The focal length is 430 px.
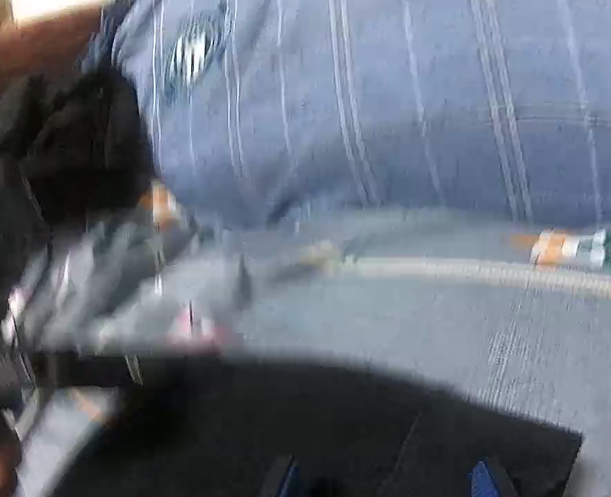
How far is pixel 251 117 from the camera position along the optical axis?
476 mm

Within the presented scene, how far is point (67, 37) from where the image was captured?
2.246 ft

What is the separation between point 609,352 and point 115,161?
0.598 meters

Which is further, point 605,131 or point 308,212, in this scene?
point 308,212

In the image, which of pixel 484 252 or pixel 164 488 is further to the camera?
pixel 484 252

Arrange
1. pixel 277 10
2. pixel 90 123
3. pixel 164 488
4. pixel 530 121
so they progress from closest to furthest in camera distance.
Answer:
pixel 164 488 < pixel 530 121 < pixel 277 10 < pixel 90 123

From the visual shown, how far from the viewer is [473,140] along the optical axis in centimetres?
35.6

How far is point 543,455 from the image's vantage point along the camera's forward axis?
9.3 centimetres

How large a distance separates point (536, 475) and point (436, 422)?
0.034 metres

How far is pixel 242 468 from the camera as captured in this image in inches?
4.97

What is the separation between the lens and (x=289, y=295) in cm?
27.6

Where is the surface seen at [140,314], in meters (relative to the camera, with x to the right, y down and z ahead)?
(-0.133, 0.047, 0.327)

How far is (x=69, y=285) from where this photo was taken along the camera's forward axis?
0.434 m

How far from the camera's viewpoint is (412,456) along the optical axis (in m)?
0.107

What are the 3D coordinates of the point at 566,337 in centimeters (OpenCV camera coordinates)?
(11.9, 3.6, 16.8)

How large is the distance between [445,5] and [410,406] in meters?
0.374

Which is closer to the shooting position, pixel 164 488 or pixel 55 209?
pixel 164 488

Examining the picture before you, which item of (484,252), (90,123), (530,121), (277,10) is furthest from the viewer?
(90,123)

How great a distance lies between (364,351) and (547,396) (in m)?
0.089

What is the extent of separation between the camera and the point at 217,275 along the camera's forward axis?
309mm

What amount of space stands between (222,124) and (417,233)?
11.45 inches

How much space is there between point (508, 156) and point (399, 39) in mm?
153

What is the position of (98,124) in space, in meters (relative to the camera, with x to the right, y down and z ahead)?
(-0.293, -0.187, 0.543)
